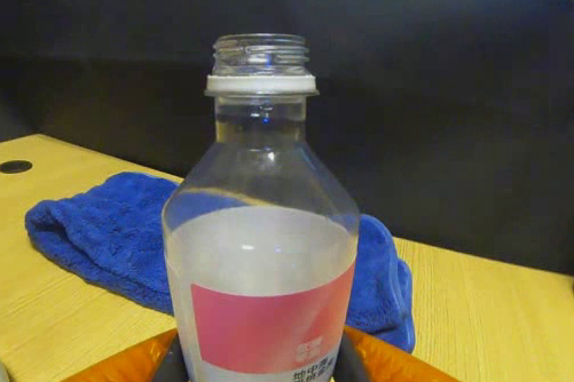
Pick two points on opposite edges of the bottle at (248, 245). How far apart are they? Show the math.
Real size ≈ 5.3 cm
Edges: (165, 245), (355, 245)
Apparent size = 355 - 165 = 190 px
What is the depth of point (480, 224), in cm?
39.9
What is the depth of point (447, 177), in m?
0.401
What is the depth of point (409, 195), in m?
0.427
